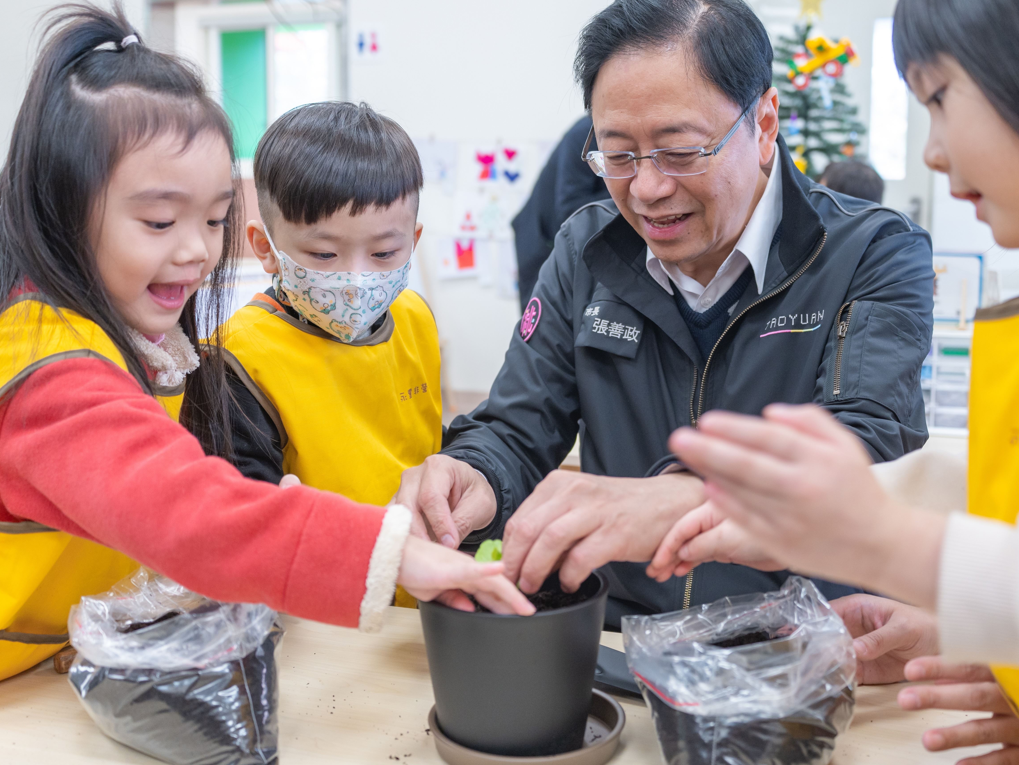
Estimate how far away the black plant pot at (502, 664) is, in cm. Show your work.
Endpoints: (420, 614), (604, 614)
Real span ≈ 14.5 cm
Span in the image = 604 - 420 = 184 px
Focal length ≈ 980 px
Depth = focal length × real span / span in the image = 980 × 14.5 / 184 = 77.2 cm
